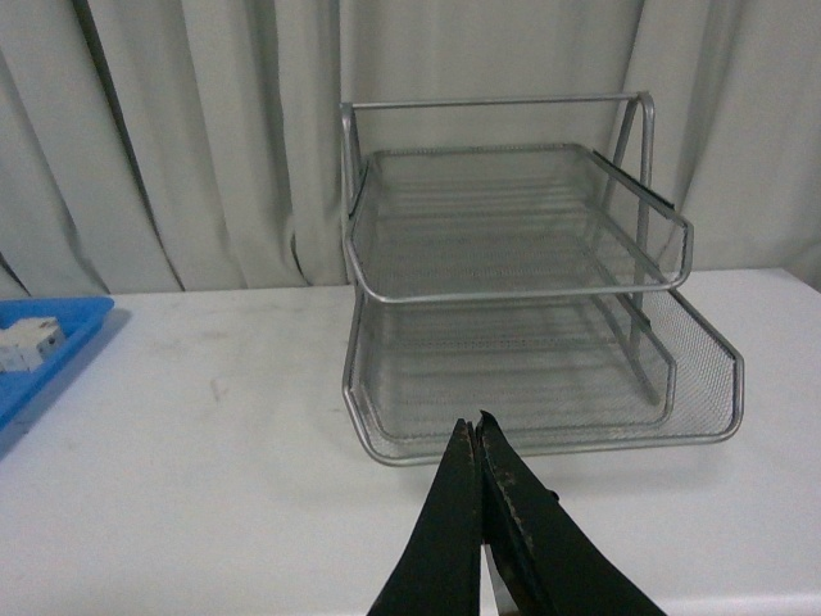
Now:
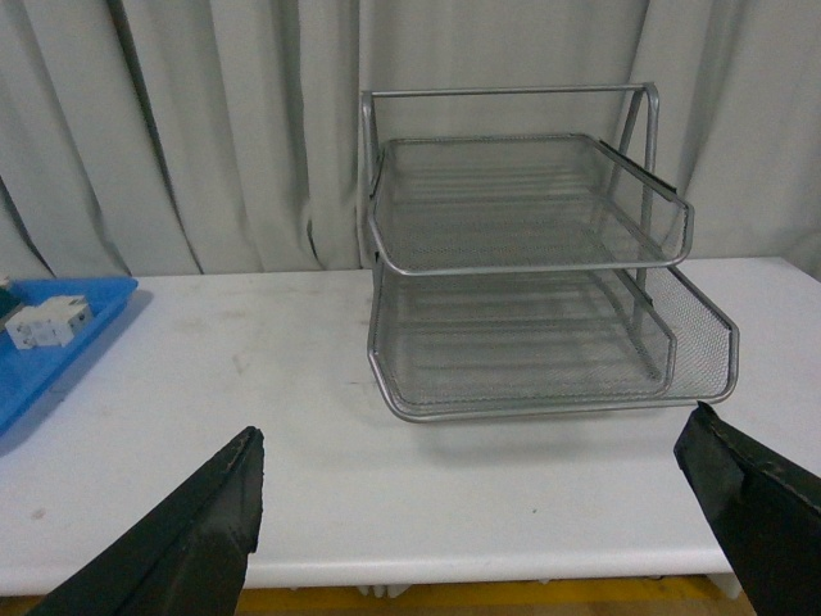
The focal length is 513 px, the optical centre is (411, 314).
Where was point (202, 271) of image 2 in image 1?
[183, 288]
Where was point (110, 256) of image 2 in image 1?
[87, 273]
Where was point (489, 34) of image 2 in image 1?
[476, 41]
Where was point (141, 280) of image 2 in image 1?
[119, 299]
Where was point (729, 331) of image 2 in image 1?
[733, 361]
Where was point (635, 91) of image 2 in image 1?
[629, 101]
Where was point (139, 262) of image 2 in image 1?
[117, 280]
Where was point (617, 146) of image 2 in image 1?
[612, 157]
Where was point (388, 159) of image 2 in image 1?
[371, 173]
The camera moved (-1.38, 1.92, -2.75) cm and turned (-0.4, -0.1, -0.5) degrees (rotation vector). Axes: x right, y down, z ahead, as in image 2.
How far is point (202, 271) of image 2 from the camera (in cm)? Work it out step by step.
In image 1: (183, 288)
Lens distortion: small
Corrected for the turn = (183, 288) rotated by (0.4, 0.1, 0.5) degrees = (184, 282)
Shift in x = 184 − 202 = -18 px
Pixels from centre = 184 − 411 = -227 px
Depth = (focal length × move right − pixels from centre × move ahead) / shift = (513 × (-1.38) − (-227) × (-2.75)) / (-18) = (-707.94 − 624.25) / (-18) = -1332.19 / (-18) = 74.0 cm
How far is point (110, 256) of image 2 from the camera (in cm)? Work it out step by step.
In image 1: (87, 273)
Lens distortion: small
Corrected for the turn = (87, 273) rotated by (0.4, 0.1, 0.5) degrees = (88, 267)
Shift in x = 88 − 110 = -22 px
Pixels from centre = 88 − 411 = -323 px
Depth = (focal length × move right − pixels from centre × move ahead) / shift = (513 × (-1.38) − (-323) × (-2.75)) / (-22) = (-707.94 − 888.25) / (-22) = -1596.19 / (-22) = 72.6 cm
